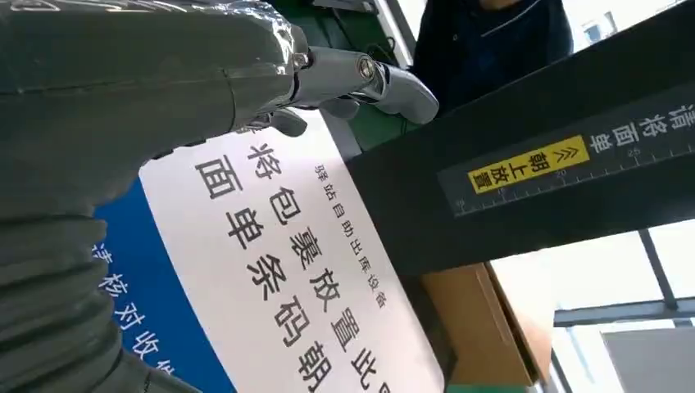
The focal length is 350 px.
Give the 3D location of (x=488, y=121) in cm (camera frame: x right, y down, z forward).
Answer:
(10.9, -6.2, 28.3)

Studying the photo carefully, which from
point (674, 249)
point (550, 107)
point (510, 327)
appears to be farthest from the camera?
point (674, 249)

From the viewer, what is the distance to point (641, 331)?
2271 millimetres

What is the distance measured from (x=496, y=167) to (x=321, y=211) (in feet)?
0.504

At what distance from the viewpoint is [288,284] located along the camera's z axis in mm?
255

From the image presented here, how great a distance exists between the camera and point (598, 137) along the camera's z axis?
0.826 ft

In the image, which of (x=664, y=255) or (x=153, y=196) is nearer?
(x=153, y=196)

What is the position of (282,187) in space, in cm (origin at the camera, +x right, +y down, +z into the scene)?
(-5.8, -0.9, 28.8)

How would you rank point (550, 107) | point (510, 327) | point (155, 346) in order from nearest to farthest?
point (155, 346) < point (550, 107) < point (510, 327)

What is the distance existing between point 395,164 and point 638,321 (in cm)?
276.4

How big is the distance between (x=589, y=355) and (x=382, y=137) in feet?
9.360

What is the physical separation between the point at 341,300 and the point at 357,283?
30 mm

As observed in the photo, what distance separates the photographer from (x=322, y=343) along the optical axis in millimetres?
259

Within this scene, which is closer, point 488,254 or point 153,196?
point 153,196

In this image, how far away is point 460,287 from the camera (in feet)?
1.285

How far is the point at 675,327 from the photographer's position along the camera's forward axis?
7.120 feet

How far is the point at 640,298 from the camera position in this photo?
2.224 metres

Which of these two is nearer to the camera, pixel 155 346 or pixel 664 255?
pixel 155 346

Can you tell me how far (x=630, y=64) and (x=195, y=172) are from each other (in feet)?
0.973

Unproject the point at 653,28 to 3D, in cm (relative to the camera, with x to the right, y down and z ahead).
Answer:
(19.0, -10.8, 22.0)

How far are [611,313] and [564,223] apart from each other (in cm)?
264.0

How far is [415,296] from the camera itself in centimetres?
38.7

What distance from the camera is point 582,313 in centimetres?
241.6
